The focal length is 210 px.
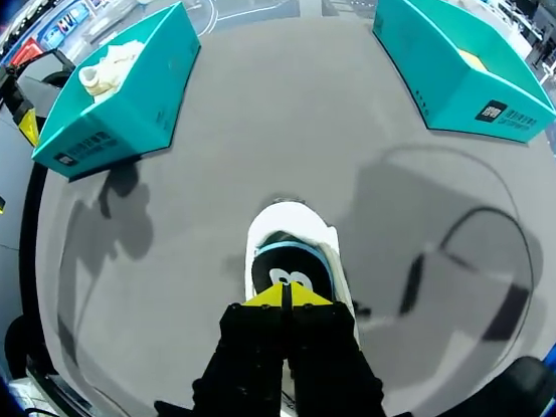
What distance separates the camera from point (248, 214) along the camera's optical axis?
25.9cm

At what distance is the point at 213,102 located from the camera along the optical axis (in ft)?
1.031

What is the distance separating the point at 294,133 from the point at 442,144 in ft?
0.769

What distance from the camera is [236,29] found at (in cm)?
37.6

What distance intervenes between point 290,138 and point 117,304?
38.1 centimetres

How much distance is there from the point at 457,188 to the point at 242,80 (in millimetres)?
387

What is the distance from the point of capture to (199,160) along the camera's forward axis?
28.9cm

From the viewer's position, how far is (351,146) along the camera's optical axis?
0.867 ft

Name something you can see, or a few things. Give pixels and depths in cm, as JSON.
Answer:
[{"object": "dark insole", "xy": [288, 270], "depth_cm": 13.4}]

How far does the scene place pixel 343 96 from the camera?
0.285 m

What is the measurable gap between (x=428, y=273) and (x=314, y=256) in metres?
0.187

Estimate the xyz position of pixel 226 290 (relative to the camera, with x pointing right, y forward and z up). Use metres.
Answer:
(-0.062, 0.239, -0.099)

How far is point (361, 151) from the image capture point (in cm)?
26.1

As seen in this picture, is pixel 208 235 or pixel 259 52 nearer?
pixel 208 235

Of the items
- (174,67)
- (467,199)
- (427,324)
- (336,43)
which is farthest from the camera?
(336,43)

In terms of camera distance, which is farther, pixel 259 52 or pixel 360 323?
pixel 259 52

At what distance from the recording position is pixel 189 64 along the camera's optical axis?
0.337m

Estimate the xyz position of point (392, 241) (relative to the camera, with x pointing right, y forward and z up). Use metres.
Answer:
(0.137, 0.228, -0.040)
